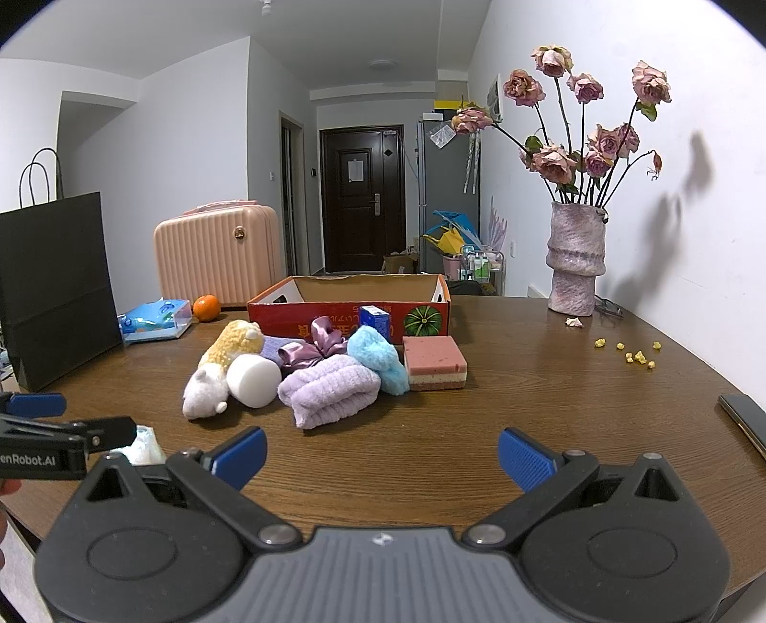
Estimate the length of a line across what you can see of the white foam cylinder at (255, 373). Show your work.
Physical size ≈ 5.8 cm
Endpoints: (241, 403), (264, 357)
Size in pixels = √((264 - 241)² + (403 - 357)²) = 51 px
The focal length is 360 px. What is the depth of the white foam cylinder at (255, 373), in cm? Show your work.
Depth = focal length · physical size / size in pixels = 360 · 5.8 / 51 = 40.9 cm
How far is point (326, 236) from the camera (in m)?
4.976
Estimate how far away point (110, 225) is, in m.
2.816
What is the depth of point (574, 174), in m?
0.521
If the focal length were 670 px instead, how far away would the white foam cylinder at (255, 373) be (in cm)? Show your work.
Depth = focal length · physical size / size in pixels = 670 · 5.8 / 51 = 76.2 cm
